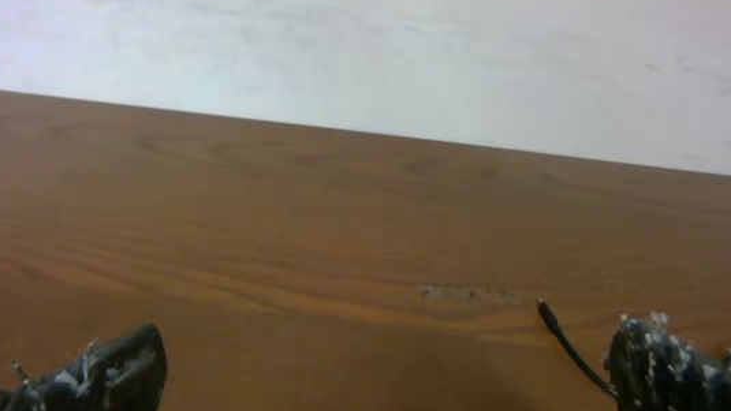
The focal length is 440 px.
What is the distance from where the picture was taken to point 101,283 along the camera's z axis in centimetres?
33.5

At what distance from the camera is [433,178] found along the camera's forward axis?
51.3 centimetres

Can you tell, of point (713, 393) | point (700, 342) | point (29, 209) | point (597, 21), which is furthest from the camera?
point (597, 21)

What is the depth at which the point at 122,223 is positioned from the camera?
399mm

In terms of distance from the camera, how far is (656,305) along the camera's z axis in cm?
35.8

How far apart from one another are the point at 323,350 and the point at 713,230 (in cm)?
44.6

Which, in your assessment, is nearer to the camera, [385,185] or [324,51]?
[385,185]

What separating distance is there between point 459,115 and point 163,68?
39.8 centimetres

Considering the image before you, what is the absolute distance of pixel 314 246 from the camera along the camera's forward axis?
39.0 centimetres

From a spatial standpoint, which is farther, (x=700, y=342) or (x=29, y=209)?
(x=29, y=209)

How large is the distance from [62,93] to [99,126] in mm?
129

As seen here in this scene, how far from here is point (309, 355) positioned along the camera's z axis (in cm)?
29.2

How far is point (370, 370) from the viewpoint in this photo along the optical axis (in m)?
0.286

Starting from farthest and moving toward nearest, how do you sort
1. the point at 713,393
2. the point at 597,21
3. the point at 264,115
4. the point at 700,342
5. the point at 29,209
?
1. the point at 264,115
2. the point at 597,21
3. the point at 29,209
4. the point at 700,342
5. the point at 713,393

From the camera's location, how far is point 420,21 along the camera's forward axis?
529mm

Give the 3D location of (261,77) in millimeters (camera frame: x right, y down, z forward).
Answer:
(-136, -168, 586)

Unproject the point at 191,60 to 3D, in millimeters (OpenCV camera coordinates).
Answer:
(-227, -190, 586)

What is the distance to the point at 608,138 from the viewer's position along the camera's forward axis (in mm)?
579

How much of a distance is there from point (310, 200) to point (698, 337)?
354mm

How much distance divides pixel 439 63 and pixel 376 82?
83 mm

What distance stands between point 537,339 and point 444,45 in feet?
1.212

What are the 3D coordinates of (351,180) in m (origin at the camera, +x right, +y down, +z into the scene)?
(-0.015, -0.027, 0.496)

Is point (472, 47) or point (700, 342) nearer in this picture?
point (700, 342)
